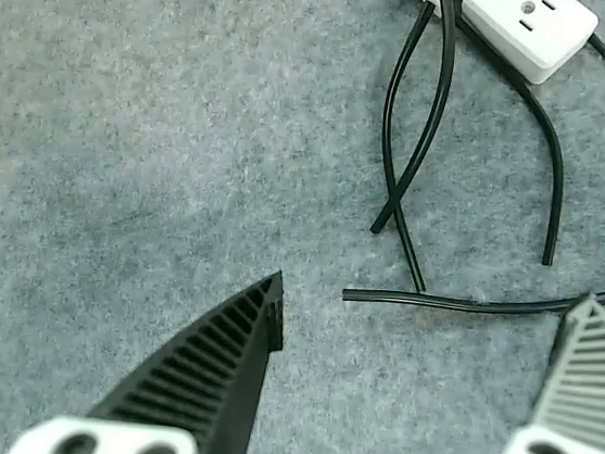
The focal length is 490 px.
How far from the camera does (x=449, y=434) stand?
8.32 inches

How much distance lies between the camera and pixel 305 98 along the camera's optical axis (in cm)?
23.8

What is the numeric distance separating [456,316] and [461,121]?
8.7cm

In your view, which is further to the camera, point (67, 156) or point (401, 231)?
point (67, 156)

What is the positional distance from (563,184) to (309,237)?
11.1 centimetres

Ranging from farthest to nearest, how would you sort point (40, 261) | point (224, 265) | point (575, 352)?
1. point (40, 261)
2. point (224, 265)
3. point (575, 352)

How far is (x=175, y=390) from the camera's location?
8.6cm

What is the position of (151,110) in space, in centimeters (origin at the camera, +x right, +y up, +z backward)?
(-7.9, 6.1, -25.8)

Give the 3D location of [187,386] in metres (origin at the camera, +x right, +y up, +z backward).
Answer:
(-0.020, -0.028, -0.088)

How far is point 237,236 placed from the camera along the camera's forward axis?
0.789 feet

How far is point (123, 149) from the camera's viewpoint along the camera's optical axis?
25.9 cm

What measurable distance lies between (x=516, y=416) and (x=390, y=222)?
0.314 ft

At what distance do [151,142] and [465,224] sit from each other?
0.161 m

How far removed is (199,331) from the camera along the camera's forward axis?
0.101 metres

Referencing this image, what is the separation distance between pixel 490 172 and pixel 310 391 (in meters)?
0.127

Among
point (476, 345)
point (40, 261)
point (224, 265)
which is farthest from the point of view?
point (40, 261)

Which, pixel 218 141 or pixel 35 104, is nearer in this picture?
pixel 218 141

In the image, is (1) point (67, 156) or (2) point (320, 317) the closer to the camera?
(2) point (320, 317)

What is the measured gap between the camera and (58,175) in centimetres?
26.8

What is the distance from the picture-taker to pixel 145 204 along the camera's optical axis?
254 millimetres

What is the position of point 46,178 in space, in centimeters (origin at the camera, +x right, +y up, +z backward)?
(-14.0, 2.6, -26.9)

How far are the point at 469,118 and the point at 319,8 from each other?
3.61 inches

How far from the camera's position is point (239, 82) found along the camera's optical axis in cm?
24.7
